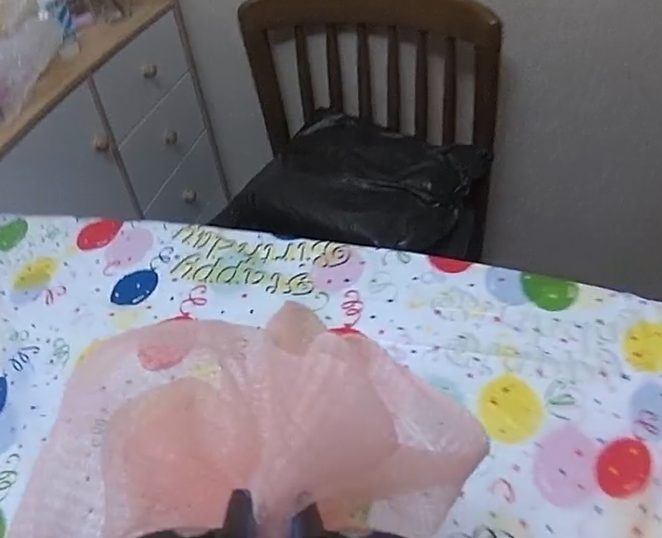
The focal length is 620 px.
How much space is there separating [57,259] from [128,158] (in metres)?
0.47

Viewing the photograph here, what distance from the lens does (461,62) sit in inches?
36.90

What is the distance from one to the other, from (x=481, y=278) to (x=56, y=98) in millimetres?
622

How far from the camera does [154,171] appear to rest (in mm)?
1022

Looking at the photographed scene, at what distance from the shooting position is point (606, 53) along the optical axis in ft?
2.99

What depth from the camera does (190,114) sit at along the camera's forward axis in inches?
44.41

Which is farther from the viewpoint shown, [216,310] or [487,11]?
[487,11]

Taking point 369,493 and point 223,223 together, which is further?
point 223,223

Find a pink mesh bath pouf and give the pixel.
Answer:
[256,425]

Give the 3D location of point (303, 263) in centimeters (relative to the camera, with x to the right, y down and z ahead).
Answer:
(-2.1, -0.4, 47.2)

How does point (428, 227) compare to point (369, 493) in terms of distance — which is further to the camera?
point (428, 227)

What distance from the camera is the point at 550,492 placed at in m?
0.31

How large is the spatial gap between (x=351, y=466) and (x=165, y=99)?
100.7 cm

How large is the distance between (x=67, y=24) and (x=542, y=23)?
2.420 ft

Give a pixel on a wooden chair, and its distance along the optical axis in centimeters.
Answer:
[371, 111], 108.2 centimeters

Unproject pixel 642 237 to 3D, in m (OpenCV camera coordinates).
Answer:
(0.622, -0.080, 1.123)

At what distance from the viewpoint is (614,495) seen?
0.998 feet

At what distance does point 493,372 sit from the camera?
37.8 cm

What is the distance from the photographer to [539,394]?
0.36 metres
